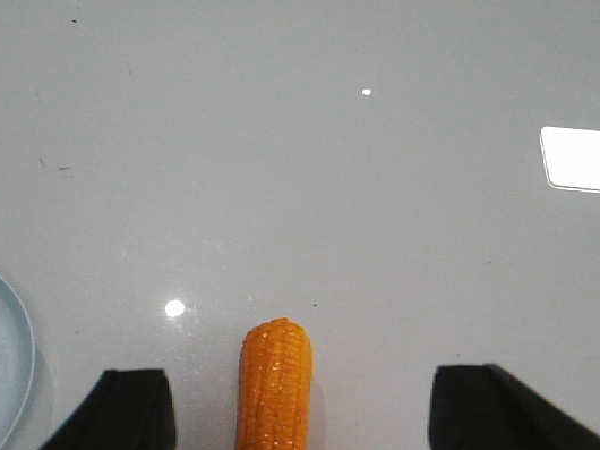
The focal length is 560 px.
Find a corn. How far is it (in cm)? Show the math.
Location: (275, 363)
Opposite edges: (237, 429), (305, 434)
Apparent size = √((305 - 237)² + (434 - 429)²) = 68 px
Actual size ≈ 3.8 cm
Distance = focal length · actual size / apparent size = 560 · 3.8 / 68 = 31.3 cm
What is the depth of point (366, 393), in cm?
35.6
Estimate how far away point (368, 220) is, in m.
0.439
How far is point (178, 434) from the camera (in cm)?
33.9
